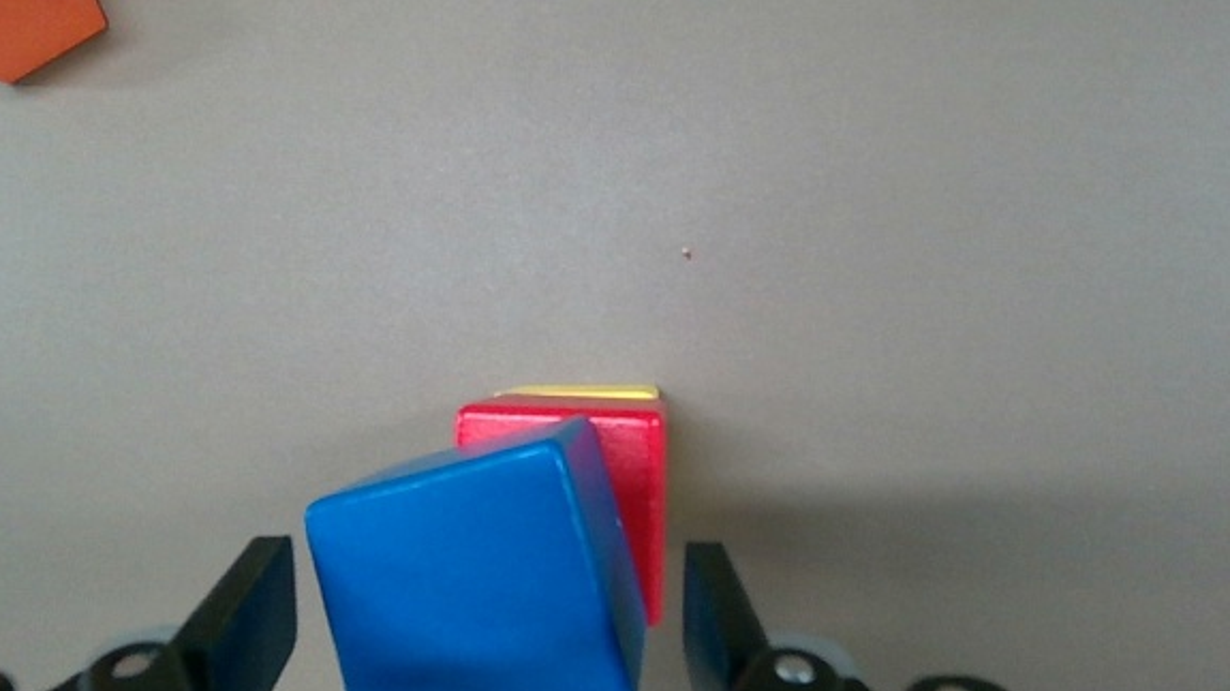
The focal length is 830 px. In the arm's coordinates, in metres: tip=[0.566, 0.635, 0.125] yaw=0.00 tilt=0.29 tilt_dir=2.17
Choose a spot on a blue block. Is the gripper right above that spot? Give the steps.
Blue block: pixel (475, 572)
Going straight down, the gripper lands at: (496, 576)
Gap right in the picture ≈ 0.003 m
Gap up in the picture ≈ 0.007 m
Picture right, in the arm's axes = (cos(yaw), sin(yaw)) = (cos(0.00), sin(0.00)) = (1.000, 0.000)
Picture up, in the arm's axes = (-sin(yaw), cos(yaw)) = (0.000, 1.000)
Move = gap right · picture right + gap up · picture up = 0.003 · (1.000, 0.000) + 0.007 · (0.000, 1.000) = (0.003, 0.007) m
Goal = tip + move = (0.566, 0.635) + (0.003, 0.007) = (0.569, 0.642) m
Distance to move = √(0.003² + 0.007²) = 0.008 m
Lined up (within 0.02 m)? 0.008 < 0.02, so yes
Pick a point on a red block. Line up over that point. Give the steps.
Red block: pixel (627, 426)
Going straight down, the gripper lands at: (496, 576)
Gap right in the picture ≈ 0.025 m
Gap up in the picture ≈ 0.028 m
Picture right, in the arm's axes = (cos(yaw), sin(yaw)) = (cos(0.00), sin(0.00)) = (1.000, 0.000)
Picture up, in the arm's axes = (-sin(yaw), cos(yaw)) = (0.000, 1.000)
Move = gap right · picture right + gap up · picture up = 0.025 · (1.000, 0.000) + 0.028 · (0.000, 1.000) = (0.025, 0.028) m
Goal = tip + move = (0.566, 0.635) + (0.025, 0.028) = (0.591, 0.663) m
Distance to move = √(0.025² + 0.028²) = 0.038 m
Lined up before moving (within 0.02 m)? 0.038 ≥ 0.02, so no
